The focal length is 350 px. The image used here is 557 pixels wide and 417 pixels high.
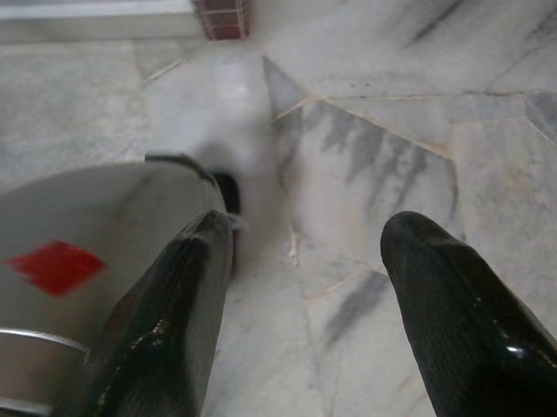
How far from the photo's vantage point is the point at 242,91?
625mm

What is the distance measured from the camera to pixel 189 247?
7.4cm

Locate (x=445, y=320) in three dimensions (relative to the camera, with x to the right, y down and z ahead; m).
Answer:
(0.031, 0.021, 0.067)

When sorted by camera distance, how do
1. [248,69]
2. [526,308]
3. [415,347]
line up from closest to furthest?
[526,308] < [415,347] < [248,69]

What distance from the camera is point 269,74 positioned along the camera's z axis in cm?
62.6

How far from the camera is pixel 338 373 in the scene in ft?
2.16

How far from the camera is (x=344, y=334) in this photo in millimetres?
653

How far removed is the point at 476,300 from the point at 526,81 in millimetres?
770

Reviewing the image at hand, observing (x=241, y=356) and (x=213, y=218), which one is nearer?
(x=213, y=218)

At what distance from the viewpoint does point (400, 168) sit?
2.133ft

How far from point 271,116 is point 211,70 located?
13.2cm

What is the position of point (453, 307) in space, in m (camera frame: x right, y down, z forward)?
(0.032, 0.018, 0.064)

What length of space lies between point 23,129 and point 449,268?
738mm

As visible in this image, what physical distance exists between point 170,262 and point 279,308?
0.60 m

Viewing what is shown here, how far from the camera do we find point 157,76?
61.4cm

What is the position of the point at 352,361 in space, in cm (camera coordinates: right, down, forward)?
(13.7, 28.8, 65.7)

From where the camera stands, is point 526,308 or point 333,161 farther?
point 333,161

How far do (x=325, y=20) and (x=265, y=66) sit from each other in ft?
0.45

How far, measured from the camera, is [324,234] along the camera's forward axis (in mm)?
646

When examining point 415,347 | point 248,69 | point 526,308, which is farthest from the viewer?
point 248,69

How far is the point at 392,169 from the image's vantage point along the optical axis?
650 mm

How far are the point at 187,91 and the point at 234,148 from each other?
130 millimetres

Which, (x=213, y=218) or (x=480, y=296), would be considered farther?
(x=213, y=218)
